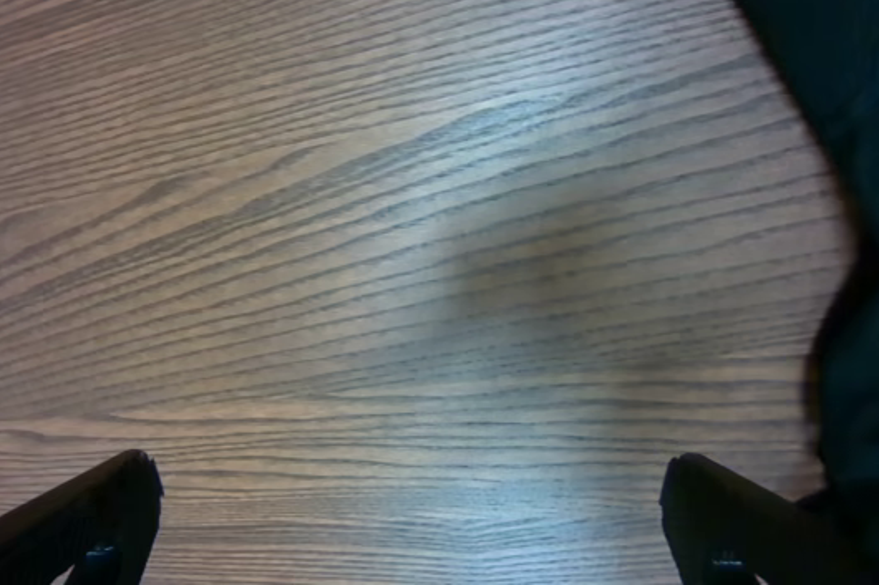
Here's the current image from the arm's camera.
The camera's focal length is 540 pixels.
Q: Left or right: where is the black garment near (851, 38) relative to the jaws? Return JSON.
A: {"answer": "right"}
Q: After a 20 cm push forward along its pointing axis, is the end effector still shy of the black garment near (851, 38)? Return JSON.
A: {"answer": false}
